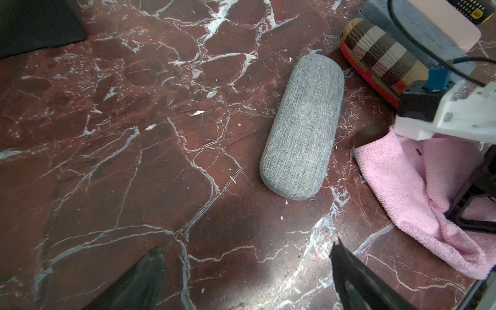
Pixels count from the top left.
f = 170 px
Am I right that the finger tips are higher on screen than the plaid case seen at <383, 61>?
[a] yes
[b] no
[b] no

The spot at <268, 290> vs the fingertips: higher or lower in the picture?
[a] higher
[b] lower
[b] lower

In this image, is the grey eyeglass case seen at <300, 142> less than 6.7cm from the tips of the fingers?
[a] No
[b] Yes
[a] No

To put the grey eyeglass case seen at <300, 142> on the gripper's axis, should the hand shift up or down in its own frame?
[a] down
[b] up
[b] up

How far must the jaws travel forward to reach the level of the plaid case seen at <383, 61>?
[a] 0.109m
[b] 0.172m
[b] 0.172m

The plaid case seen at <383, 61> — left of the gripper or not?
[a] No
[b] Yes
[a] No

